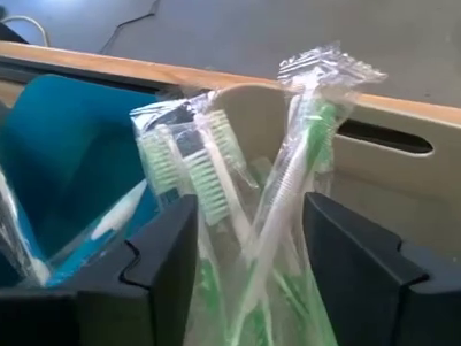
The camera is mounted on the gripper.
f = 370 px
> How big is the sideways gap from the hand to the teal bin at (64,141), and which way?
[a] right 12.8 centimetres
[b] left 12.8 centimetres
[b] left 12.8 centimetres
> How far forward must the end effector still travel before its fingertips draw level with the teal bin at (64,141)?
[a] 56.7 centimetres
[b] 30.4 centimetres
[c] 16.3 centimetres
[d] 8.7 centimetres
[c] 16.3 centimetres
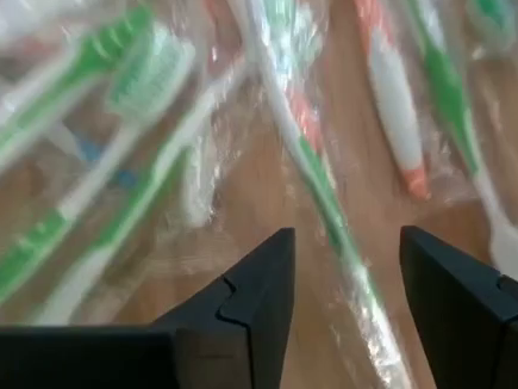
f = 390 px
> How big is the sideways gap from the hand to the green toothbrush at (151,76), and which way?
[a] right 6.1 centimetres
[b] left 6.1 centimetres
[b] left 6.1 centimetres
> How far forward must the end effector still travel before its fingertips draw level with the green toothbrush at (151,76)?
2.4 centimetres
